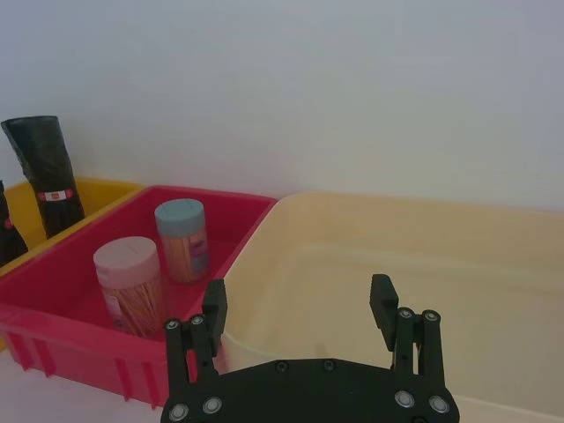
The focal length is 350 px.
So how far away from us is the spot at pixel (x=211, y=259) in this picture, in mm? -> about 401 millimetres
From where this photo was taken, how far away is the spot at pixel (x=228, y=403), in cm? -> about 9.9 centimetres
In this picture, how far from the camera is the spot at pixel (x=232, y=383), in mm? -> about 105 millimetres
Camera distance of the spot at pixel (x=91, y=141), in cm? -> about 44.8 centimetres
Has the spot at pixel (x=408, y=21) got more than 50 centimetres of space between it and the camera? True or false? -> false
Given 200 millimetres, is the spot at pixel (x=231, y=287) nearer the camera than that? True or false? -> false
